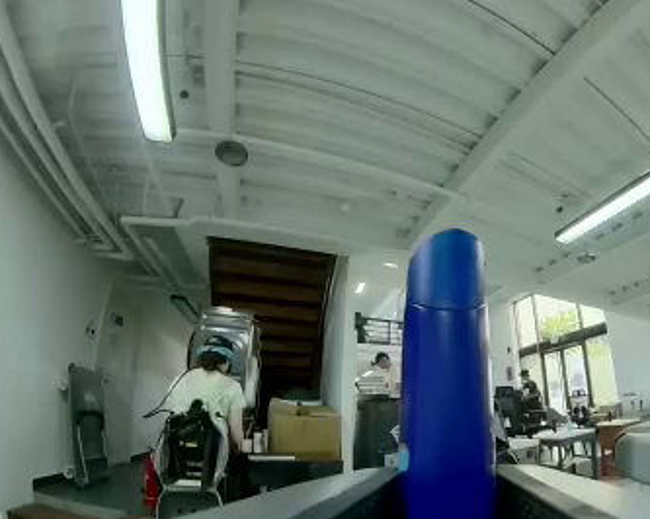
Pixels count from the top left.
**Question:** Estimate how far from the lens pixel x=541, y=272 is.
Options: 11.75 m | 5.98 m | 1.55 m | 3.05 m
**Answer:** 3.05 m

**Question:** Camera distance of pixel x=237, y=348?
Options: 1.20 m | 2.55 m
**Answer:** 2.55 m

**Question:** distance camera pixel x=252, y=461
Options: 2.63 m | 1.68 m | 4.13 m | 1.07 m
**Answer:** 1.68 m

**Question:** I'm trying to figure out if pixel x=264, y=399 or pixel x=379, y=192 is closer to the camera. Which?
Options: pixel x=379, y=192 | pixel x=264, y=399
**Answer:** pixel x=379, y=192

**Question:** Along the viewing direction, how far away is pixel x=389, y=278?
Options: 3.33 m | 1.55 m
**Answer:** 3.33 m

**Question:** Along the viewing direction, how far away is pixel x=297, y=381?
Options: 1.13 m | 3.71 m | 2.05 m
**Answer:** 3.71 m

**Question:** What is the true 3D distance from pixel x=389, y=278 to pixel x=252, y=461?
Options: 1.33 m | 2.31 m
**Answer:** 2.31 m

